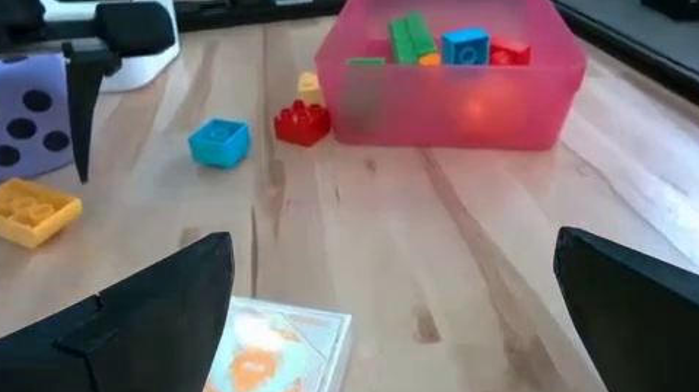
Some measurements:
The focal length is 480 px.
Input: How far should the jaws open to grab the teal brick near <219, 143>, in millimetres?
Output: 43 mm wide.
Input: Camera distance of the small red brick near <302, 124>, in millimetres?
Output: Roughly 361 mm.
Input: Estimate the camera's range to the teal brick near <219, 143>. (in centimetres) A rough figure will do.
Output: Maybe 34 cm.
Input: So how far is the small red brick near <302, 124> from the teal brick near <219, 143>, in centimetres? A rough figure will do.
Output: Around 6 cm, point to point.
